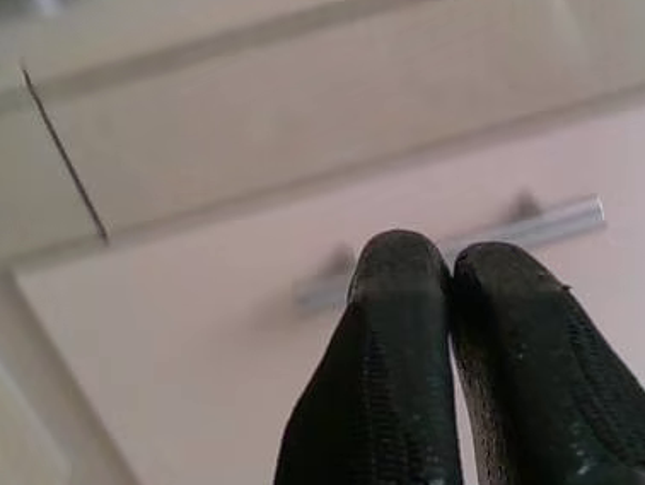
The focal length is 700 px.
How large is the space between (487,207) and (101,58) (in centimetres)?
18.1

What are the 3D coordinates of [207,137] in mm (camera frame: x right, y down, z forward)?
(-47, -43, 288)

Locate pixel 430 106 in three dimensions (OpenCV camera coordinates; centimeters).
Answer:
(4.5, -5.7, 28.6)

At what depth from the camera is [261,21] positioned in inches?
10.29

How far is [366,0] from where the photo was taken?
259 millimetres

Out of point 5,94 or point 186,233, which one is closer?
point 5,94

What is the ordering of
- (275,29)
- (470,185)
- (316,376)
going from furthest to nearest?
(470,185), (275,29), (316,376)

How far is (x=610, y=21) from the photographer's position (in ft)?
0.888

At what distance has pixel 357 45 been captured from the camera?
26.8 cm

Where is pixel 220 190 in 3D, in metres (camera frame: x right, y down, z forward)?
(-0.043, -0.023, 0.303)

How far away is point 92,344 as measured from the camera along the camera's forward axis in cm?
34.8

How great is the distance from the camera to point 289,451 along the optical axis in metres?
0.068

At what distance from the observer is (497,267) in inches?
3.28

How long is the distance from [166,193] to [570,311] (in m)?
0.248

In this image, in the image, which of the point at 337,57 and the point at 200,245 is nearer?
the point at 337,57

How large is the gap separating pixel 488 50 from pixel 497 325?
225mm

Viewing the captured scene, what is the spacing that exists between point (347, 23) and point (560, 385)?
224 mm

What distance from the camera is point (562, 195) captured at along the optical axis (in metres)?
0.331

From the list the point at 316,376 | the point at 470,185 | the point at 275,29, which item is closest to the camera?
the point at 316,376

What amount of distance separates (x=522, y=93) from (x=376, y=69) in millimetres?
65

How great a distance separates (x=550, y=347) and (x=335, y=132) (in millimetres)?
231

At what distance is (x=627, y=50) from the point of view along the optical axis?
27.8 cm

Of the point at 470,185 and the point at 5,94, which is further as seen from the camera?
the point at 470,185
